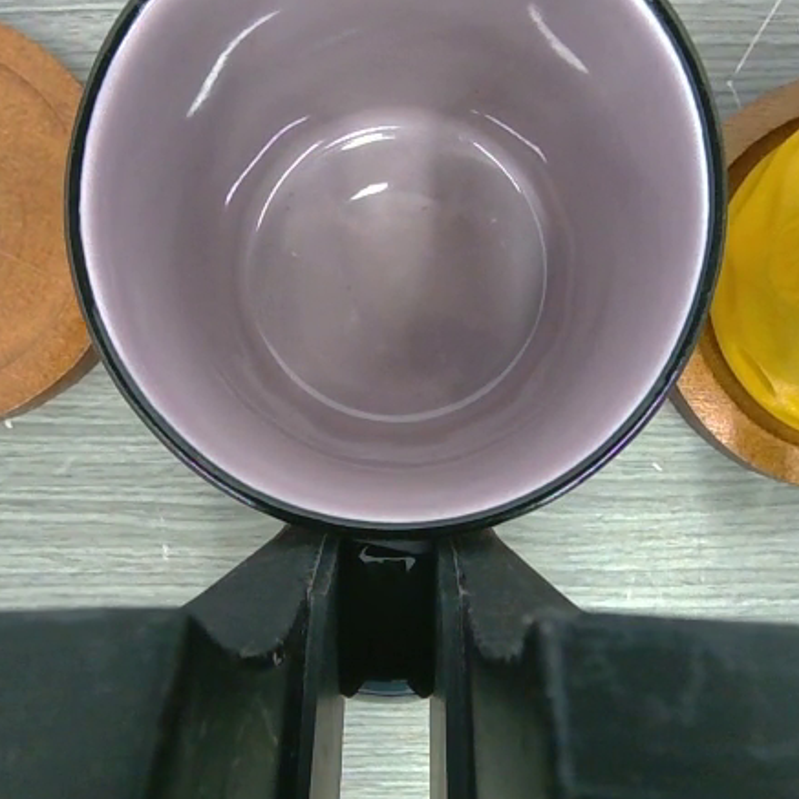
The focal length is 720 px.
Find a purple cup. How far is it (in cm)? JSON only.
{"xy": [395, 218], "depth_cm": 14.4}
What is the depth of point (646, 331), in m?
0.10
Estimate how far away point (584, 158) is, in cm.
11.9
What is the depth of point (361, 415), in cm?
14.3
